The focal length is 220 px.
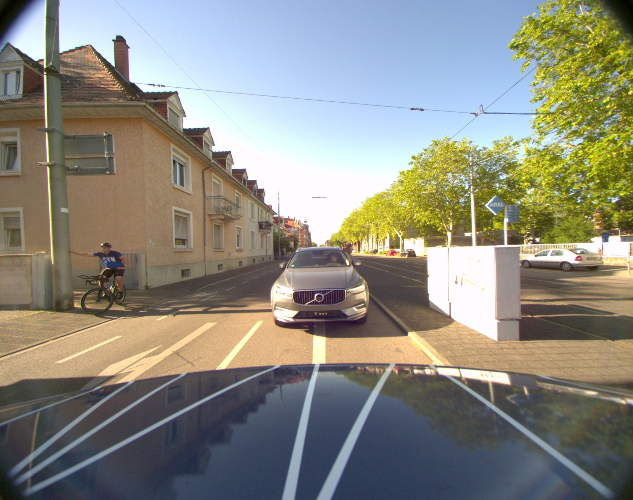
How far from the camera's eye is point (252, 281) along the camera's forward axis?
41.8 ft

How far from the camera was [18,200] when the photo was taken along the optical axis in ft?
30.2

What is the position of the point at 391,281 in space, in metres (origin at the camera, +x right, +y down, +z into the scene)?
(3.49, 1.35, 10.48)

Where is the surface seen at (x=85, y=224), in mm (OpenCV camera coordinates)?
(-9642, -1147, 9209)

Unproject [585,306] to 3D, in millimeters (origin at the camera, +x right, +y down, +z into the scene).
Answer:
(6652, 1330, 5535)

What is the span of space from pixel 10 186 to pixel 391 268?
65.6 feet

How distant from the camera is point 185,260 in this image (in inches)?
474

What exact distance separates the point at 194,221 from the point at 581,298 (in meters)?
16.4

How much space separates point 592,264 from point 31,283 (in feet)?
81.1

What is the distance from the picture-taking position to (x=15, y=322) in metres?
5.31

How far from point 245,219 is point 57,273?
16.4 m

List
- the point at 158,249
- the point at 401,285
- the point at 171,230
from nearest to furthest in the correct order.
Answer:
1. the point at 401,285
2. the point at 158,249
3. the point at 171,230

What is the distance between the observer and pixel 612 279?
10482mm

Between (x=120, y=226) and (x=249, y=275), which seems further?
(x=249, y=275)

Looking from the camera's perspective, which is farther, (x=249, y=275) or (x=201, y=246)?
(x=249, y=275)

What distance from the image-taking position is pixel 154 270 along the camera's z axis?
9.70 meters

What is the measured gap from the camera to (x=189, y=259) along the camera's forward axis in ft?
40.6

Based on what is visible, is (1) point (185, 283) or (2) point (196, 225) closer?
(1) point (185, 283)

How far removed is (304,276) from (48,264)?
6.96 metres

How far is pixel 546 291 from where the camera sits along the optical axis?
7.37m

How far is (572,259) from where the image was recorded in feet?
44.3

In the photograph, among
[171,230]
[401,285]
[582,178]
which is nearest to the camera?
[401,285]

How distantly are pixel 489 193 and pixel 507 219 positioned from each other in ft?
11.6
